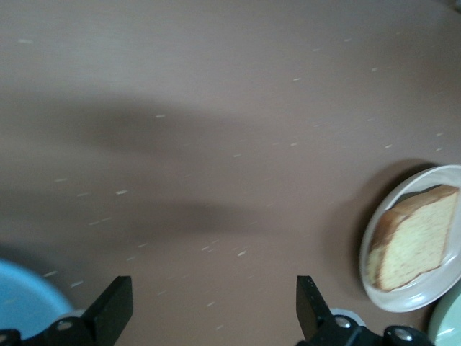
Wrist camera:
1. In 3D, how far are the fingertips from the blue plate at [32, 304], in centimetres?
About 16.4 centimetres.
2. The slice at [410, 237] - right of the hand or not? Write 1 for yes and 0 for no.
1
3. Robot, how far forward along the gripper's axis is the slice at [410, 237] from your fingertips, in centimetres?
About 13.7 centimetres.
